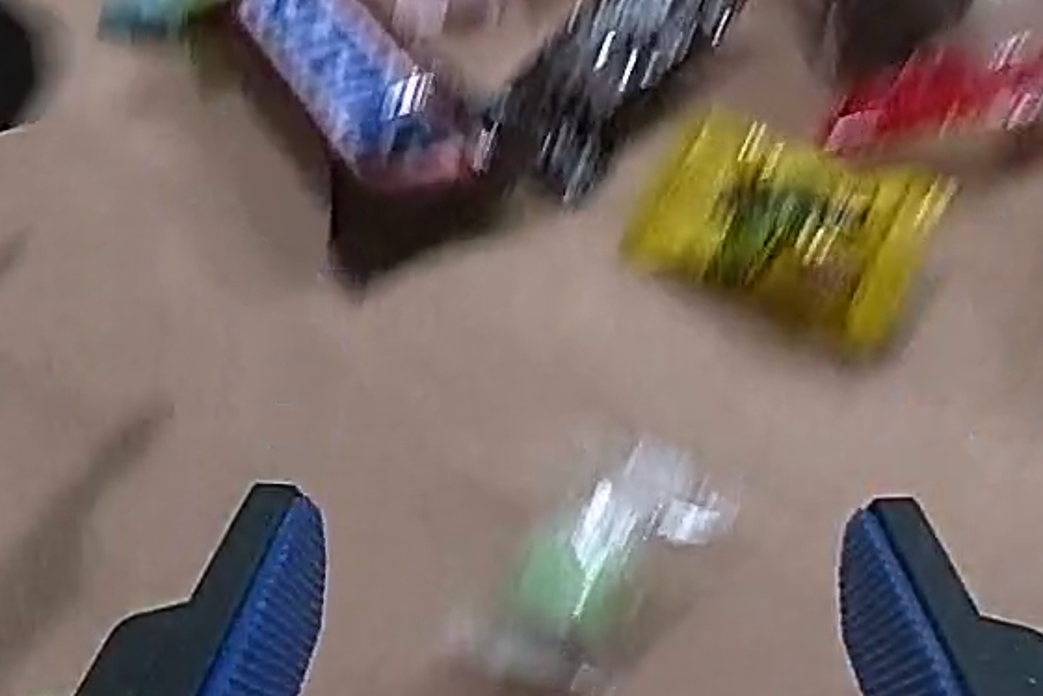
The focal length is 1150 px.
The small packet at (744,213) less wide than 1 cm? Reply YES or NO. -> NO
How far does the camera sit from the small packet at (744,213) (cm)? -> Approximately 18.3 cm
